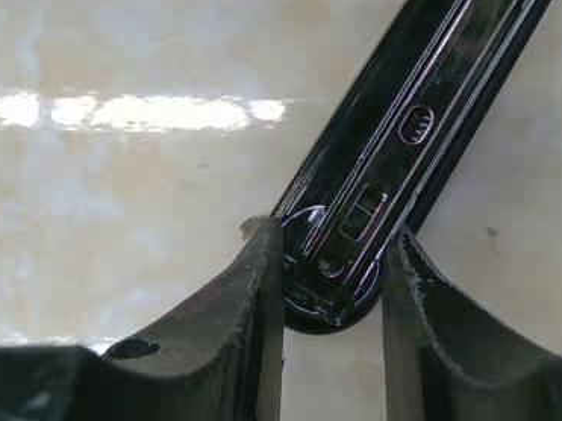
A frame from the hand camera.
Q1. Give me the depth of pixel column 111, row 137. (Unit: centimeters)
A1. It's 16.3cm away.

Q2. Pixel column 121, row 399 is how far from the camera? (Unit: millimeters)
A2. 43mm or so.

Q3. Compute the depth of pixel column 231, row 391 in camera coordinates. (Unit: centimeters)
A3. Approximately 6.5cm.

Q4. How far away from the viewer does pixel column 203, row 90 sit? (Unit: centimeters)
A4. The depth is 16.1cm.

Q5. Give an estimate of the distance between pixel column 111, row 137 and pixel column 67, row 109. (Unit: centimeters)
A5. I get 1.3cm.

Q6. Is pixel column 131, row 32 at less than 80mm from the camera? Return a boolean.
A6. False

